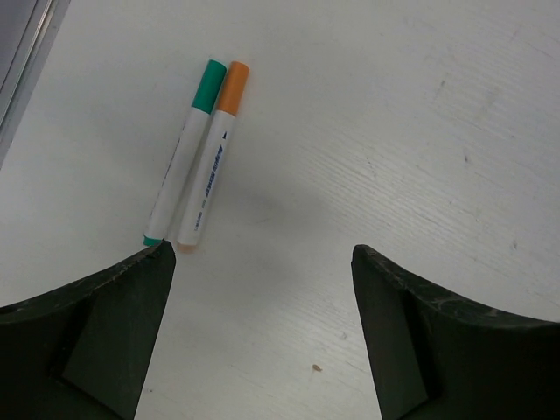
(1) I'm trying to figure out if pixel column 397, row 374 or pixel column 69, row 97 is closer to the camera. Which?
Solution: Pixel column 397, row 374
(2) Give me the range from the camera to pixel column 360, row 182. In centimeters, please. Round it.
Solution: 22 centimeters
(3) From the camera's point of view, is pixel column 300, row 299 more than 10 centimeters away? Reply YES or NO.
Solution: YES
(4) depth of pixel column 303, row 32
In centimeters, please. Round it.
Solution: 21 centimeters
(5) what is distance of pixel column 229, row 183 to the camera
In centimeters, please. Round it.
Solution: 22 centimeters
(6) At what distance from the camera does pixel column 217, row 15 appear? In centimeters, please. Round it.
Solution: 21 centimeters
